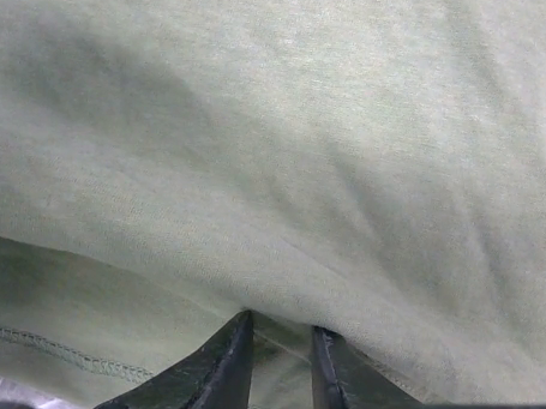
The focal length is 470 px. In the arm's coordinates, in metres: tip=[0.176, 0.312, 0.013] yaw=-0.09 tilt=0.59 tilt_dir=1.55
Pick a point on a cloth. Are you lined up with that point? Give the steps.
Cloth: at (423, 170)
Going straight down, the gripper lands at: (280, 325)
Error right in the picture ≈ 0.042 m
Error up in the picture ≈ 0.048 m
Picture right, in the arm's axes = (cos(yaw), sin(yaw)) = (cos(-0.09), sin(-0.09)) = (0.996, -0.090)
Picture up, in the arm's axes = (-sin(yaw), cos(yaw)) = (0.090, 0.996)
Move = error right * picture right + error up * picture up = 0.042 * (0.996, -0.090) + 0.048 * (0.090, 0.996) = (0.046, 0.044) m
Goal = tip + move = (0.176, 0.312) + (0.046, 0.044) = (0.222, 0.356) m
Distance to move = sqrt(0.046^2 + 0.044^2) = 0.064 m
Lined up (within 0.02 m)? 0.064 >= 0.02, so no
